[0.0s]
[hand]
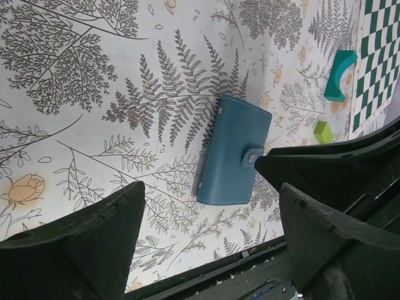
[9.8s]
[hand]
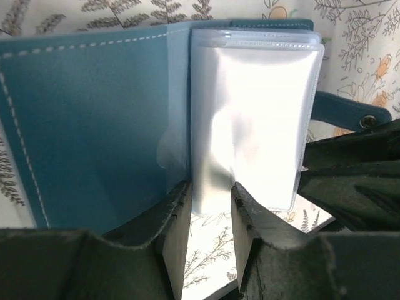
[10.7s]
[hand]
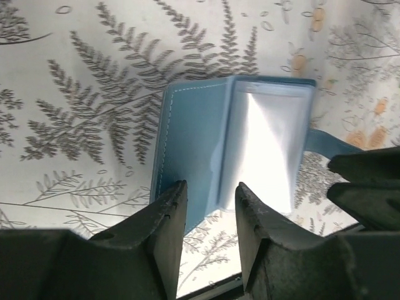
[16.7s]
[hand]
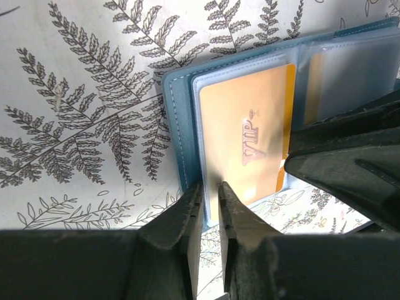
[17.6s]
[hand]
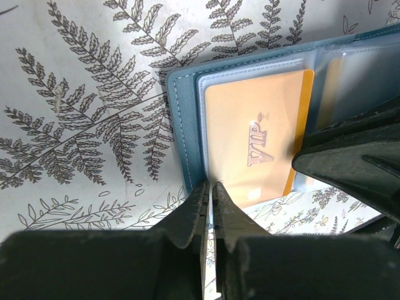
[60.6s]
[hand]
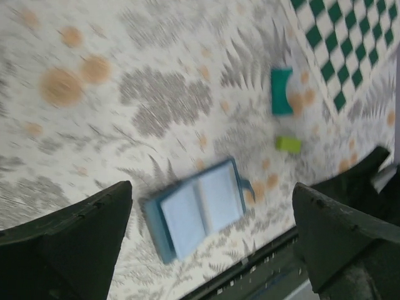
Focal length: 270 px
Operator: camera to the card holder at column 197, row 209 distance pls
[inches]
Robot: Approximately 15.2 in.
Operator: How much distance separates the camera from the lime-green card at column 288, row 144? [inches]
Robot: 18.2 in from the camera.
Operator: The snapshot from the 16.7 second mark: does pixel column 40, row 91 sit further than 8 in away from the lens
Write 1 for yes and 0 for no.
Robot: 0
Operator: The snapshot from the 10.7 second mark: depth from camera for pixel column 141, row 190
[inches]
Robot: Its depth is about 7.2 in.
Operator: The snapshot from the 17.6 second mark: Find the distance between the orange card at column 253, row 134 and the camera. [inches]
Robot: Estimated at 5.4 in.
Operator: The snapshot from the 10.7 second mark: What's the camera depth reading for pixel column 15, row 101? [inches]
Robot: The depth is 5.3 in.
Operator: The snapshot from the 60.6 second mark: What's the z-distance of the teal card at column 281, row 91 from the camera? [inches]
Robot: It's 17.2 in away.
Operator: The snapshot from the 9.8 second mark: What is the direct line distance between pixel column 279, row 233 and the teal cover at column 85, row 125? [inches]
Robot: Estimated: 3.2 in.
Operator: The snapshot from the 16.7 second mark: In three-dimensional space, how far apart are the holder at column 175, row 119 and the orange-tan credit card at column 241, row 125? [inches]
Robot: ~1.3 in
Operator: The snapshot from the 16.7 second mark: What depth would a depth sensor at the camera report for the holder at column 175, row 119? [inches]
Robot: Roughly 4.8 in.
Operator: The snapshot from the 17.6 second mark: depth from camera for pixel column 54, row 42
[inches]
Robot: Its depth is about 3.7 in.
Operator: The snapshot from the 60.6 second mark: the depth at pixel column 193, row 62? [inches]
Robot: Approximately 14.3 in.
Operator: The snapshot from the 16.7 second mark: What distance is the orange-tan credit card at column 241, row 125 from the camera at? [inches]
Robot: About 5.3 in.
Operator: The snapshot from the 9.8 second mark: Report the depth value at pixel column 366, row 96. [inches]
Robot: That's 8.6 in.
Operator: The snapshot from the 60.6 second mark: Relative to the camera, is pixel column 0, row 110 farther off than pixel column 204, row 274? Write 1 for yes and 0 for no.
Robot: 0
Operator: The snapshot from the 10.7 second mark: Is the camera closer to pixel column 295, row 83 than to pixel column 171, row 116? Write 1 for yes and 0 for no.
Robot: 0
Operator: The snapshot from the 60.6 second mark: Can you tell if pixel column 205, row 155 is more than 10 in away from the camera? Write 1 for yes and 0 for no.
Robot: 1
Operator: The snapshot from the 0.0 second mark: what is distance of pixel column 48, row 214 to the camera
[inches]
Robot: 7.0 in, roughly.
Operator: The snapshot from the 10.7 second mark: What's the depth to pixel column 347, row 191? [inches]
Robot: About 6.4 in.
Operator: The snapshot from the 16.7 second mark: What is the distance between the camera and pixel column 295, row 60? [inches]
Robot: I'd say 5.2 in.
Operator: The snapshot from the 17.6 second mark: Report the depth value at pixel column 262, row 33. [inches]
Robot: Roughly 5.0 in from the viewpoint.
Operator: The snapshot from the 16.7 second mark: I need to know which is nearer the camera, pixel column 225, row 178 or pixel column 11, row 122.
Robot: Pixel column 11, row 122 is closer to the camera.
